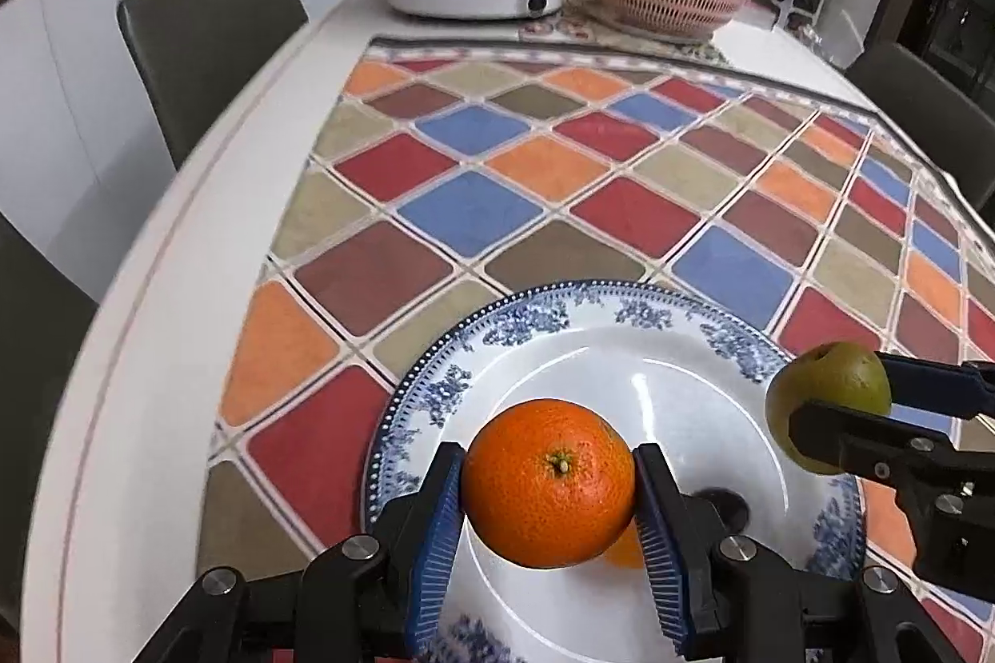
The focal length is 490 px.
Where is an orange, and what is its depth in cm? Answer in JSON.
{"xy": [546, 479], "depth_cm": 9.6}
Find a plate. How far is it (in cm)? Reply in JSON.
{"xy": [564, 660], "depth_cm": 14.9}
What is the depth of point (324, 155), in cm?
32.1
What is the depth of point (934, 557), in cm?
7.4
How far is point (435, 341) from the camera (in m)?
0.217
